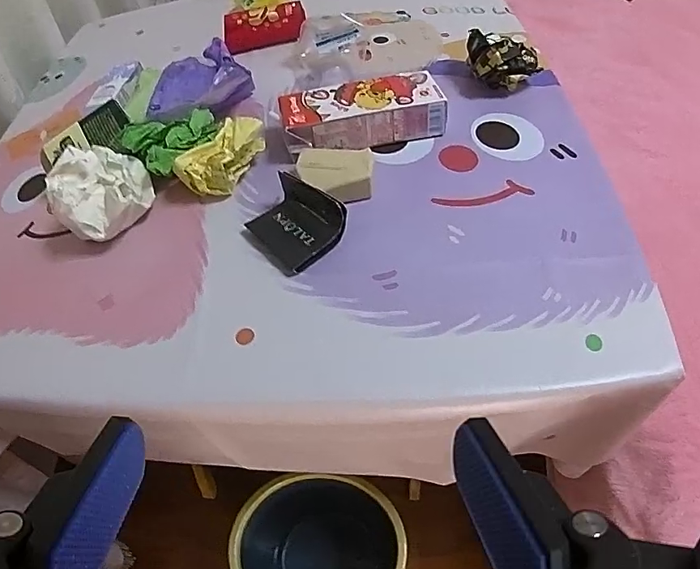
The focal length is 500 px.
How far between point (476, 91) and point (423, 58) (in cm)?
8.3

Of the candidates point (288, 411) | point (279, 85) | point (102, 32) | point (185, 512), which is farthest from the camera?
point (185, 512)

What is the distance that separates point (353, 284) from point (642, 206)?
17.73 inches

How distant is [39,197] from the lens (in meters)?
0.412

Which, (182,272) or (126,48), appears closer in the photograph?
(182,272)

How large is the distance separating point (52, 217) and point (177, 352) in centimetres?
20.9

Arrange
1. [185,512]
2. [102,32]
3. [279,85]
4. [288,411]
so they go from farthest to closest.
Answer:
[185,512]
[102,32]
[279,85]
[288,411]

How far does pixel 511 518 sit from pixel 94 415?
0.283 meters

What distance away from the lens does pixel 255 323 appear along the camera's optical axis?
31.4 centimetres

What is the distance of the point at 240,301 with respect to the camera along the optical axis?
1.069 feet

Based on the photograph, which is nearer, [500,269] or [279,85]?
[500,269]

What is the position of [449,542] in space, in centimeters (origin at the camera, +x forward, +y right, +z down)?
(78.8, 18.4, 45.7)

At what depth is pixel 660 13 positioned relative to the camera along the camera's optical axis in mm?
909

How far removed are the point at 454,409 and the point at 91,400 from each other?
0.229 m

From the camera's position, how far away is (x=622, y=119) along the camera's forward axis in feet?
2.158

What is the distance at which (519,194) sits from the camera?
369mm

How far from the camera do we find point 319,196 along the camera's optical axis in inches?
13.87

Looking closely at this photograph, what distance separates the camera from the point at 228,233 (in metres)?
0.362

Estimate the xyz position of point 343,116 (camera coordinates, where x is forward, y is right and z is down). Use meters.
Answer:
(0.380, -0.003, -0.134)

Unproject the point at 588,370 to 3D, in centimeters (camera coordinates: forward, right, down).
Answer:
(27.9, 14.8, 5.3)

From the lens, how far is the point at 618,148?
61.6cm

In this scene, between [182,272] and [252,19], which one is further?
[252,19]

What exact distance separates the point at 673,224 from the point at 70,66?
0.852 m
